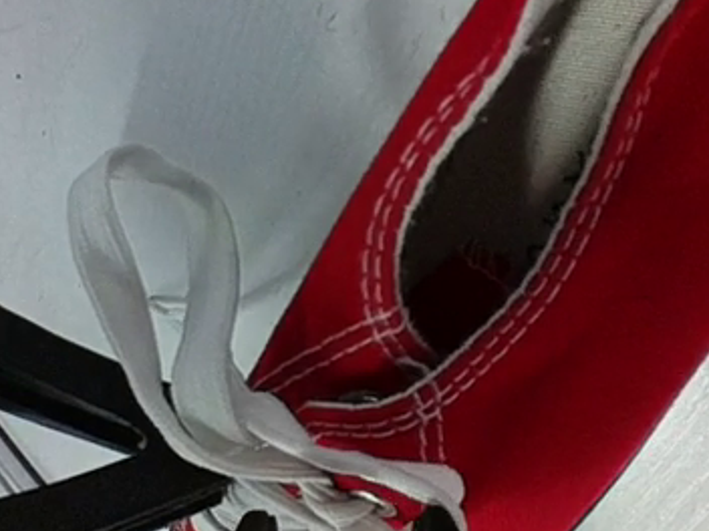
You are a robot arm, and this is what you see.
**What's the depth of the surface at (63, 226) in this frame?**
25.1cm.

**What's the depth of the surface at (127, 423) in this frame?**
12.4cm.

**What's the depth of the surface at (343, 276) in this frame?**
10.1cm.

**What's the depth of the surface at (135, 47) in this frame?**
20.2cm.

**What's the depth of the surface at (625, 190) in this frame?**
8.8cm.

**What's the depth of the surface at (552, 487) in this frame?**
11.3cm.

